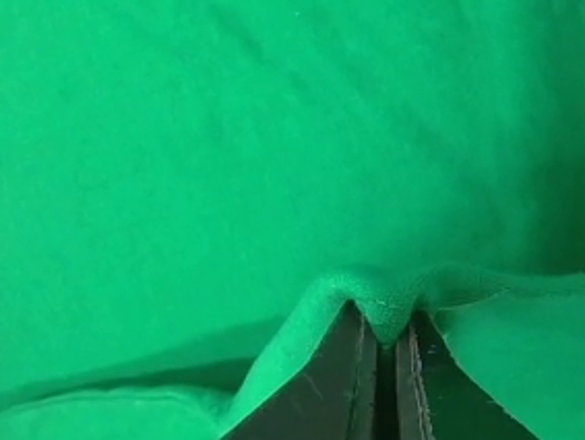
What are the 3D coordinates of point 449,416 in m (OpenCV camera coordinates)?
(0.017, 0.022, 0.088)

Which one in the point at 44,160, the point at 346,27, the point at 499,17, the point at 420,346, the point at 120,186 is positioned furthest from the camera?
the point at 44,160

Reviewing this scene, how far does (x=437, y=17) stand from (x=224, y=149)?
0.104 m

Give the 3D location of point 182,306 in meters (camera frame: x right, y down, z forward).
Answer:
(-0.045, 0.036, 0.349)

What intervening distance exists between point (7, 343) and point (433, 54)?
312 mm

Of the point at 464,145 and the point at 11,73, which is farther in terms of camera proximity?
the point at 11,73

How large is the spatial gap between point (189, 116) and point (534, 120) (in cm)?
14.0

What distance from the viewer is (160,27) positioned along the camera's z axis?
12.16 inches

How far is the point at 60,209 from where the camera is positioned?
0.385 m

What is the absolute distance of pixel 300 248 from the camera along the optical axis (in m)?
0.297

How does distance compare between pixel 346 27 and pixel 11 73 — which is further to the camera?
pixel 11 73

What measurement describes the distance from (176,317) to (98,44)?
11.6cm

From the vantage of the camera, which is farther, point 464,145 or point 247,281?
point 247,281

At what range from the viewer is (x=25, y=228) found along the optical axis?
0.408m

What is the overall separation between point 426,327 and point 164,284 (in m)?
0.242

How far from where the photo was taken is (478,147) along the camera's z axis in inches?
9.34

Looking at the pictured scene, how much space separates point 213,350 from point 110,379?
3.22 inches

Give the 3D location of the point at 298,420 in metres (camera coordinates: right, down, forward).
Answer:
(0.001, 0.022, 0.089)

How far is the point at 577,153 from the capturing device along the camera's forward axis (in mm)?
218

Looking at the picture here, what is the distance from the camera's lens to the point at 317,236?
0.290 meters

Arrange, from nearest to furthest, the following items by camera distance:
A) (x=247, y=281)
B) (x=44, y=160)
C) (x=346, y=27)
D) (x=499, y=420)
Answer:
(x=499, y=420), (x=346, y=27), (x=247, y=281), (x=44, y=160)

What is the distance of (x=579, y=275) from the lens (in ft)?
0.708

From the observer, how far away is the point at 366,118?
26.1 centimetres
